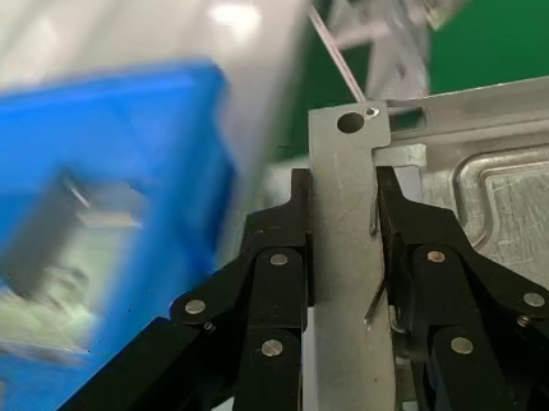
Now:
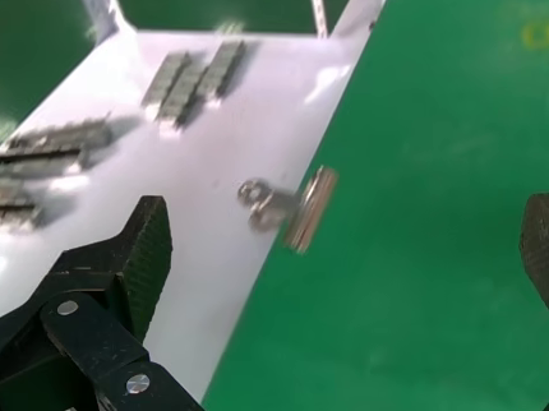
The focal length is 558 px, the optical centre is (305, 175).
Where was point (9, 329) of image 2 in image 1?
on the gripper
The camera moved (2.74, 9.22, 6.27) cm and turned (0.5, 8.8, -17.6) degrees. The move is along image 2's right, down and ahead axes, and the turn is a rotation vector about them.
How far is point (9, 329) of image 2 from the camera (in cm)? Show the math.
Same point in image 1: it moves with the camera, so can't triangulate
Depth ≈ 10.3 cm
